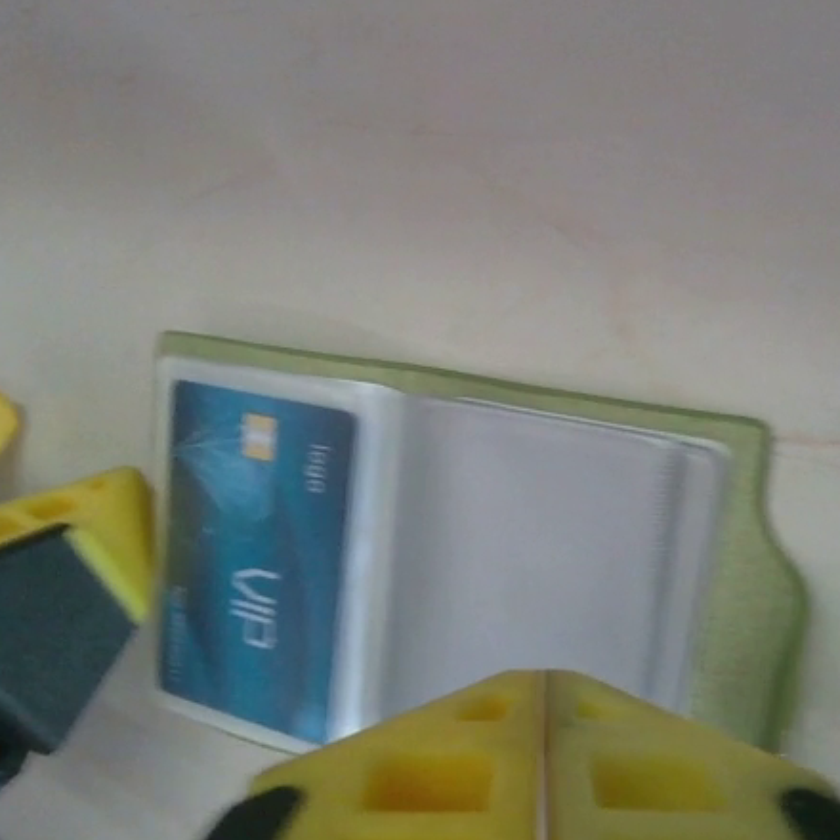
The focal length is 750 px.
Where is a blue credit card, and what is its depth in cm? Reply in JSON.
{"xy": [258, 462], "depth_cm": 18.7}
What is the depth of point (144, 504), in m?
0.204
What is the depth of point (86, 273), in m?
0.233
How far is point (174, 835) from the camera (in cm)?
24.3
